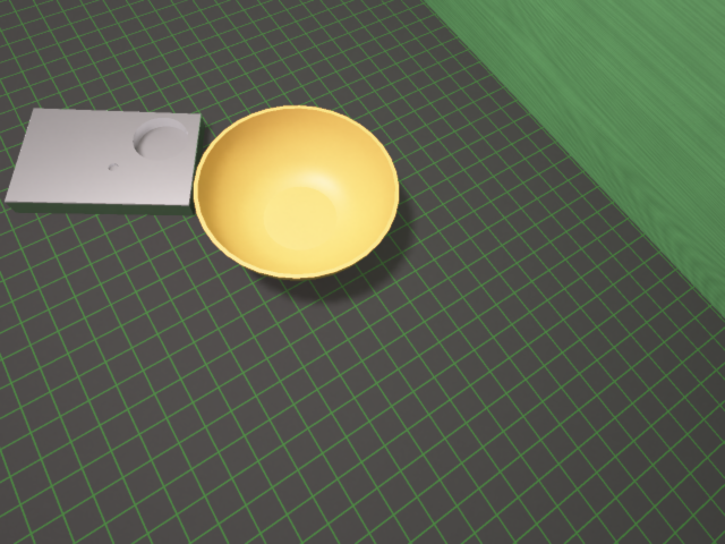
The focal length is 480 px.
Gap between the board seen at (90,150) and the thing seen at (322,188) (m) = 0.03
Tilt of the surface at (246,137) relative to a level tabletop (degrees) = 67
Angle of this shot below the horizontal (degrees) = 66
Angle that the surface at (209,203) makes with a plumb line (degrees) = 23
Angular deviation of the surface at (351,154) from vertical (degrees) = 32
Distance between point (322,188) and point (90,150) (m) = 0.21
